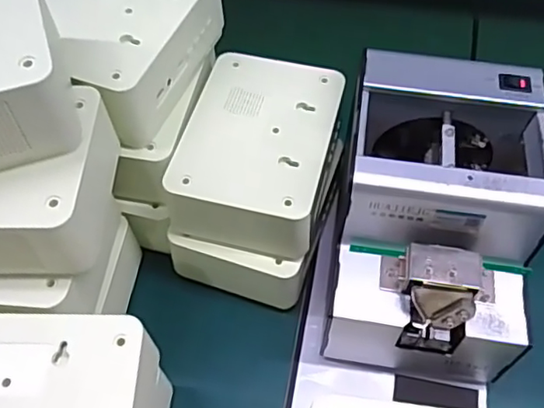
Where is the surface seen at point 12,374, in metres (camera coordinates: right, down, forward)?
(-0.141, 0.092, 0.316)

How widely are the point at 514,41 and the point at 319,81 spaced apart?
370 millimetres

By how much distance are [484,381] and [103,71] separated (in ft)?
1.116

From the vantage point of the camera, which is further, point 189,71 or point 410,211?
point 189,71

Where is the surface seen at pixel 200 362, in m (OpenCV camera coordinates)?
(-0.052, 0.117, 0.430)

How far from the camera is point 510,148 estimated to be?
1.359ft

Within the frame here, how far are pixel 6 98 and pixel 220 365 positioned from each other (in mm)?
243

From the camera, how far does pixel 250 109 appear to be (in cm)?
42.1

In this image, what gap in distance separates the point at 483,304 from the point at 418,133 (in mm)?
129

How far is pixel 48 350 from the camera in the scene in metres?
0.322

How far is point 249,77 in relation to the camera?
1.445 feet

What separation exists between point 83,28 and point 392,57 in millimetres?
209

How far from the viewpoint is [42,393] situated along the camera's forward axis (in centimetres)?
31.0

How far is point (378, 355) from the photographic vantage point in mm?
435

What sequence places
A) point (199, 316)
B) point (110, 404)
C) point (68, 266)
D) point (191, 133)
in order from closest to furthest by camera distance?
point (110, 404), point (68, 266), point (191, 133), point (199, 316)

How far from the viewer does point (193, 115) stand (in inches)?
16.54

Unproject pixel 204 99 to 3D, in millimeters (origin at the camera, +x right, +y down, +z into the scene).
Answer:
(-50, -77, 429)

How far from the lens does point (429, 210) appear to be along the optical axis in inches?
13.94

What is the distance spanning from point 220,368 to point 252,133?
173 millimetres

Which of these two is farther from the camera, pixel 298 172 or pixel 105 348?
pixel 298 172

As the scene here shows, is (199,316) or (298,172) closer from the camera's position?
(298,172)

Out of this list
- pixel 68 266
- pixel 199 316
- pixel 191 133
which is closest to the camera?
pixel 68 266

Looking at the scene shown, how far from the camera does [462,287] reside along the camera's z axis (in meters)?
0.356
